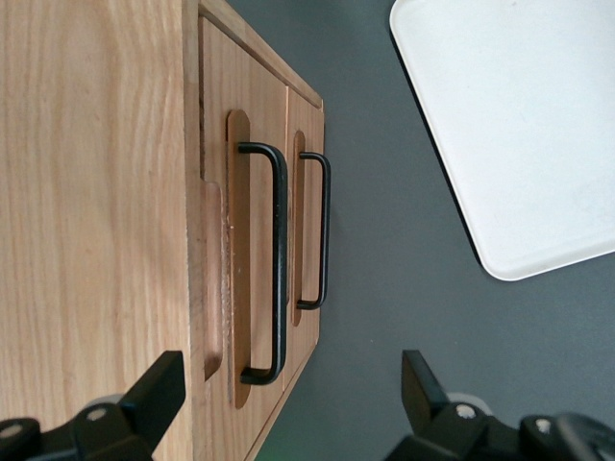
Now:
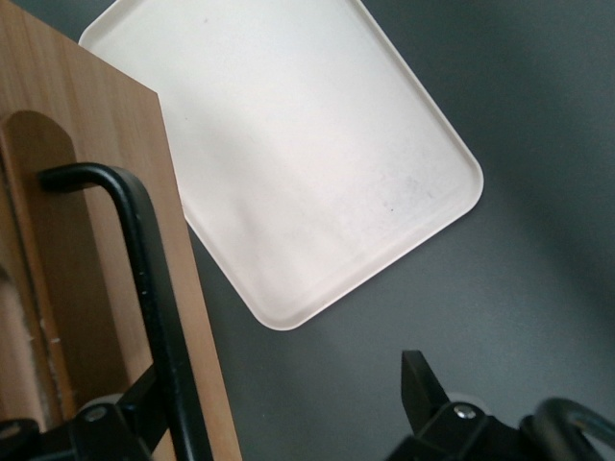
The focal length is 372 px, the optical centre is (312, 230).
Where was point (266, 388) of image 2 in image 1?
[466, 323]
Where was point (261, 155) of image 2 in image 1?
[527, 133]
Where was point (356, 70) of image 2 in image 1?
out of view
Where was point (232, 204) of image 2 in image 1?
[487, 168]
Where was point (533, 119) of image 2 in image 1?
out of view
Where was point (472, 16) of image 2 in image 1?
out of view
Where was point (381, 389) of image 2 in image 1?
[567, 347]
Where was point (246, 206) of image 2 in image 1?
[499, 172]
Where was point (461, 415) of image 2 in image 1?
on the gripper
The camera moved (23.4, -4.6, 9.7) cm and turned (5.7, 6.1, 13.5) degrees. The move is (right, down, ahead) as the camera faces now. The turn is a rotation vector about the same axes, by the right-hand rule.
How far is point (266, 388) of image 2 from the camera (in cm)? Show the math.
Match in image 1: (466, 323)
Lens distortion: small
With the camera's turn undone = (466, 323) rotated by (-5.7, -6.1, -13.5) degrees = (446, 325)
Disparity in x = 446 - 266 = 180 px
Pixels from centre = 446 - 312 = 134 px
Depth = (focal length * move right - pixels from centre * move ahead) / disparity = (372 * 23.4 - 134 * 9.7) / 180 = (8704.8 - 1299.8) / 180 = 7405 / 180 = 41.1 cm
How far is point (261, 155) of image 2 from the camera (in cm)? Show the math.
Match in image 1: (527, 133)
Lens distortion: small
With the camera's turn undone = (527, 133) rotated by (-5.7, -6.1, -13.5) degrees = (451, 136)
Disparity in x = 451 - 261 = 190 px
Pixels from centre = 451 - 312 = 139 px
Depth = (focal length * move right - pixels from centre * move ahead) / disparity = (372 * 23.4 - 139 * 9.7) / 190 = (8704.8 - 1348.3) / 190 = 7356.5 / 190 = 38.7 cm
